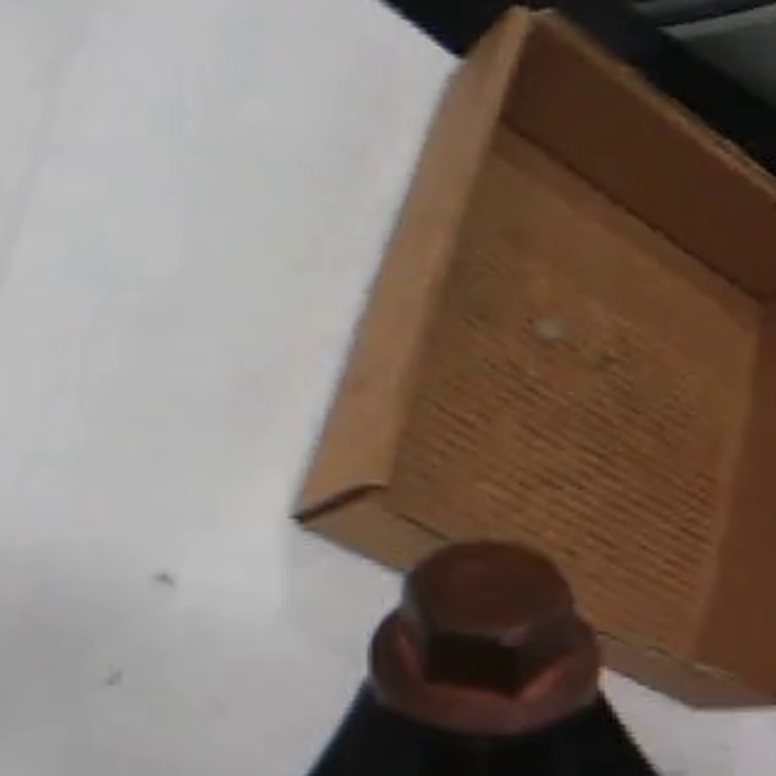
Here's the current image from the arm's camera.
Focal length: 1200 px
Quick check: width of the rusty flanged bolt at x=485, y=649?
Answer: 19 mm
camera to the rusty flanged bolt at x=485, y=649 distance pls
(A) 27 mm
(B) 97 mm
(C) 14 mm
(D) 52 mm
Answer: B
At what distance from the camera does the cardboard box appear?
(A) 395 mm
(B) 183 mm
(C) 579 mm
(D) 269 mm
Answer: A
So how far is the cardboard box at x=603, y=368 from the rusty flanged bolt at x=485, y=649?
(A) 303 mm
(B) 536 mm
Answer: A
